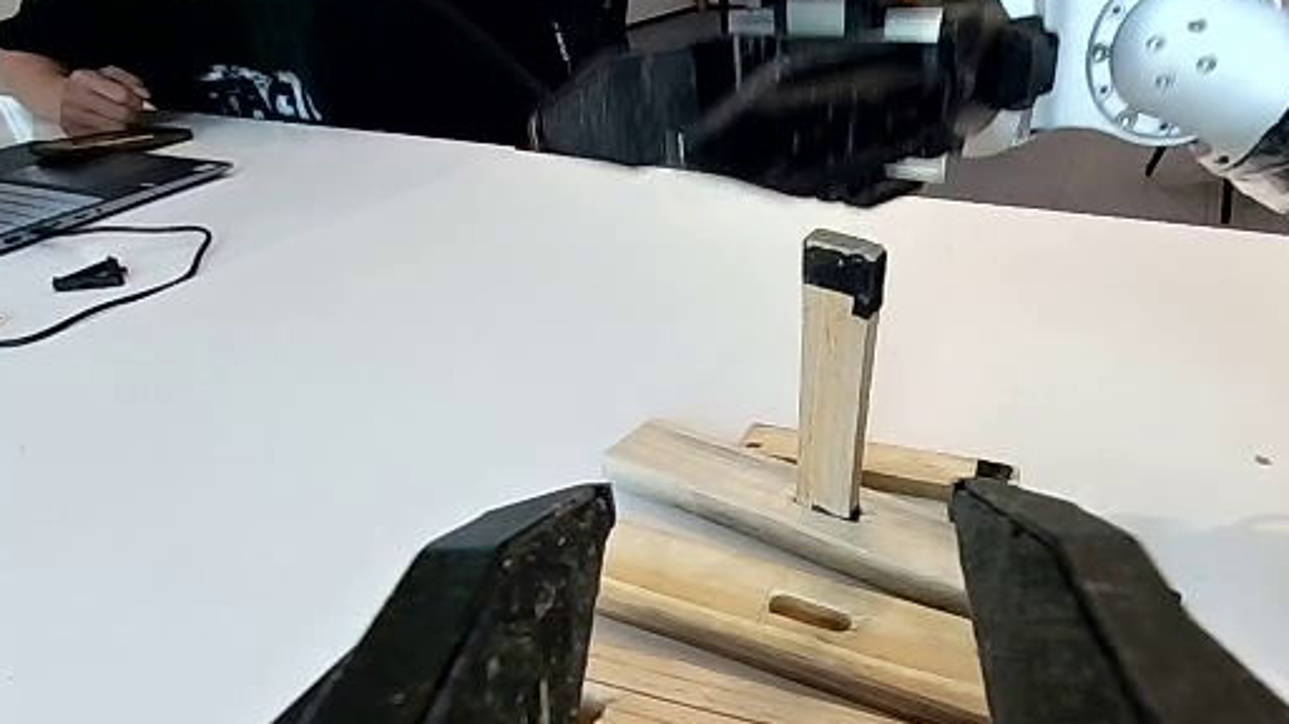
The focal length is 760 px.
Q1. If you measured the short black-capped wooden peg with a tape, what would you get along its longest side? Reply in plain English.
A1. Taking its longest dimension, the short black-capped wooden peg measures about 0.11 m.

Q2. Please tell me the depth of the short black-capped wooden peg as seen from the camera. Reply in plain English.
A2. From where the picture was taken, the short black-capped wooden peg is about 0.28 m away.

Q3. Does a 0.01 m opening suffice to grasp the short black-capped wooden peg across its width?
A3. No

